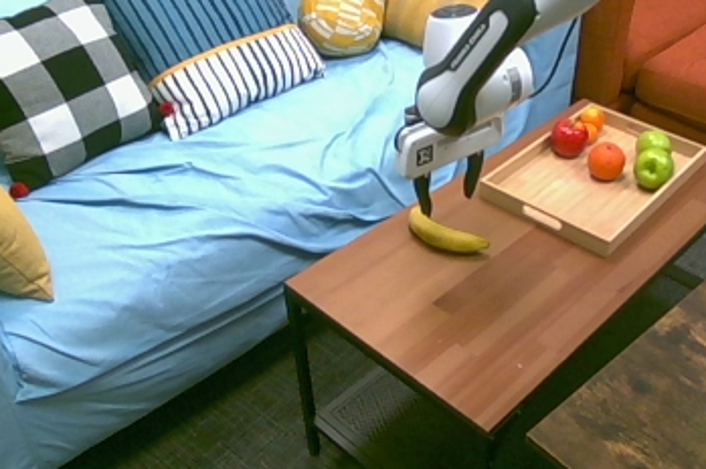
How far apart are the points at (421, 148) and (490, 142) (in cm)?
14.3
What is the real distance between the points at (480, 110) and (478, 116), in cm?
0.9
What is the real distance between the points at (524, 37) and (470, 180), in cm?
42.1
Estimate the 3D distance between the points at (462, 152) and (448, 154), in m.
0.030
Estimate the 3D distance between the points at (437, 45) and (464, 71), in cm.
14.1
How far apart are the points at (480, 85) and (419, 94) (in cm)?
9.7
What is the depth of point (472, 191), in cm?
136.0
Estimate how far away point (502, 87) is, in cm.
109.5
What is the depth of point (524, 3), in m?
0.938
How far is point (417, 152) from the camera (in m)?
1.224
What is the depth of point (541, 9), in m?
0.942
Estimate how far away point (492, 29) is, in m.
0.971
